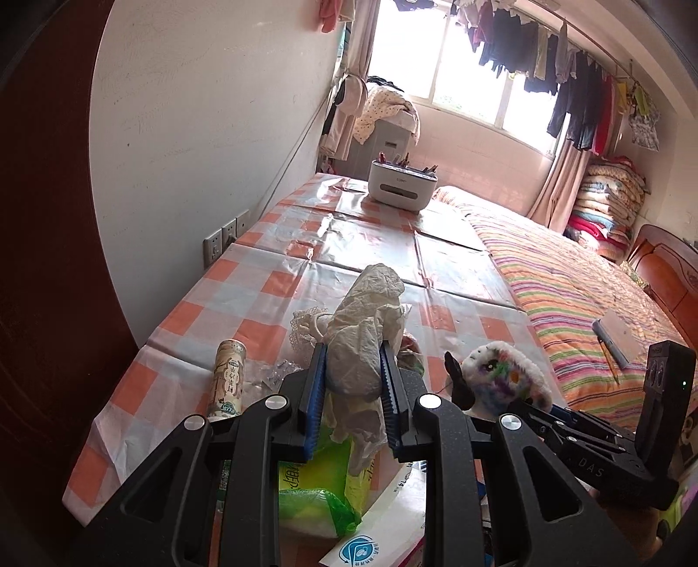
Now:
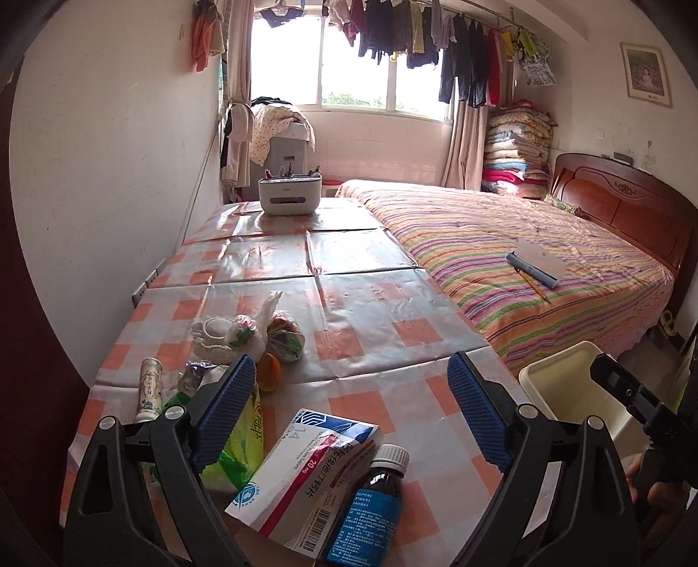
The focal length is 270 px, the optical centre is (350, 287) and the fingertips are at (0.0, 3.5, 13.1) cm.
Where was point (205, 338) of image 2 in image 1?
[315, 337]
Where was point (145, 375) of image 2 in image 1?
[226, 363]
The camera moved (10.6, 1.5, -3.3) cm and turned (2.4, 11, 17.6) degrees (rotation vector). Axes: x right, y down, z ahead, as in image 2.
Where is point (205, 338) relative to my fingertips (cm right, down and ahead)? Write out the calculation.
Same point in image 1: (315, 337)
Lens distortion: too large to triangulate
Depth ≈ 27.6 cm
Right of the camera ≈ -16.8 cm
Down from the camera ≈ 6.0 cm
From the fingertips = (right, down, depth) - fingertips = (-16.8, 6.0, 27.6) - (0.0, 3.5, 13.1) = (-16.8, 2.5, 14.5) cm
Between the fingers? no
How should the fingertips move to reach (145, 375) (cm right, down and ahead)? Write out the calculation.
Same point in image 1: (226, 363)
Lens distortion: too large to triangulate
Depth ≈ 22.3 cm
Right of the camera ≈ -22.8 cm
Down from the camera ≈ 9.8 cm
From the fingertips = (right, down, depth) - fingertips = (-22.8, 9.8, 22.3) - (0.0, 3.5, 13.1) = (-22.8, 6.3, 9.2) cm
Between the fingers? no
